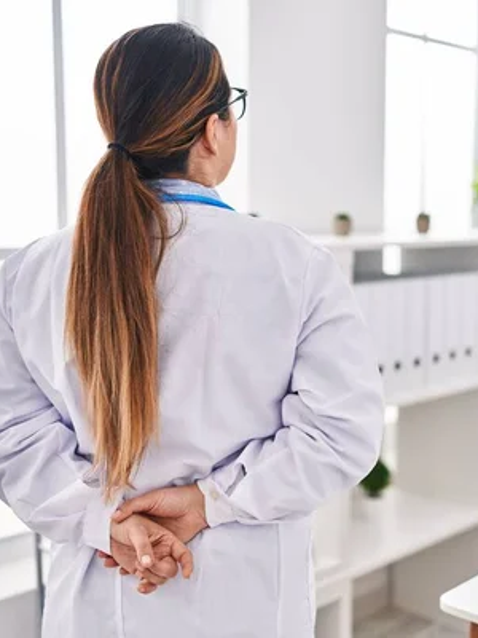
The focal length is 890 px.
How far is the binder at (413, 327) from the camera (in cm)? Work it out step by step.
Edges: (415, 278), (415, 391)
Real size ≈ 29.7 cm
Size in pixels = 391 − 278 = 113 px
Depth = focal length × real size ÷ size in pixels = 890 × 29.7 ÷ 113 = 233.9 cm
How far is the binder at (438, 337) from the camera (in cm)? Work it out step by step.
Edges: (441, 277), (438, 385)
Real size ≈ 29.3 cm
Size in pixels = √((441 − 438)² + (385 − 277)²) = 108 px
Depth = focal length × real size ÷ size in pixels = 890 × 29.3 ÷ 108 = 241.5 cm
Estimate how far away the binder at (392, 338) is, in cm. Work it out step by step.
Edges: (390, 278), (390, 399)
Real size ≈ 30.9 cm
Size in pixels = 399 − 278 = 121 px
Depth = focal length × real size ÷ size in pixels = 890 × 30.9 ÷ 121 = 227.3 cm
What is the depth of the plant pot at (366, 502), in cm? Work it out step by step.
Edges: (362, 489), (363, 520)
Real size ≈ 9.5 cm
Size in pixels = √((363 − 362)² + (520 − 489)²) = 31 px
Depth = focal length × real size ÷ size in pixels = 890 × 9.5 ÷ 31 = 272.7 cm
